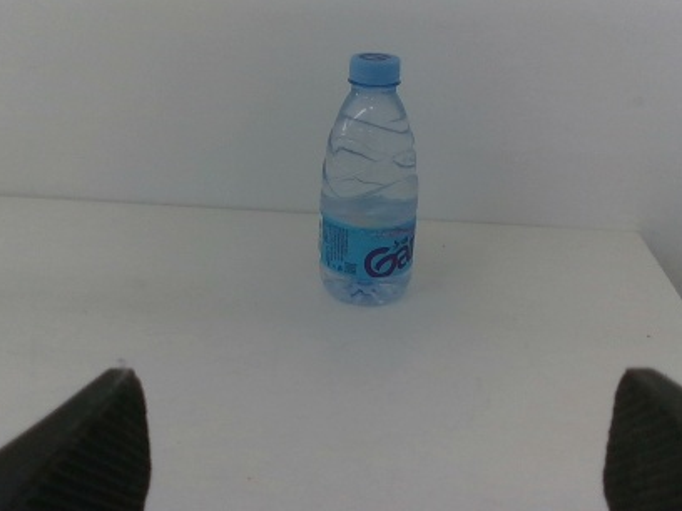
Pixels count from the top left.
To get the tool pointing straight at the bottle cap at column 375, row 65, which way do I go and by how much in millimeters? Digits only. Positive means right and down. [15, -5]
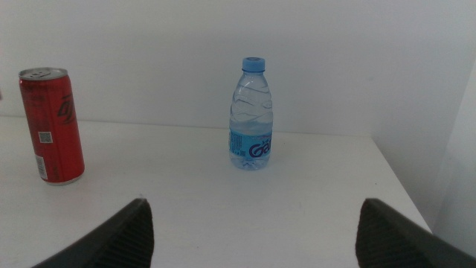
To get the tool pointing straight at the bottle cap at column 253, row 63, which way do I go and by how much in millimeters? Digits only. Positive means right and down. [15, -5]
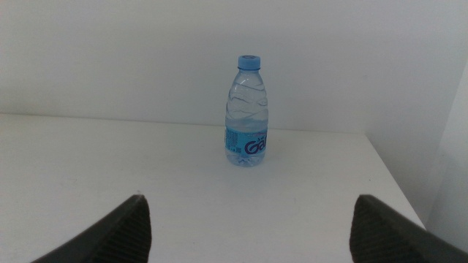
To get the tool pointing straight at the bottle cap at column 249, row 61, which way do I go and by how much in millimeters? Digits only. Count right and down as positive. [15, -6]
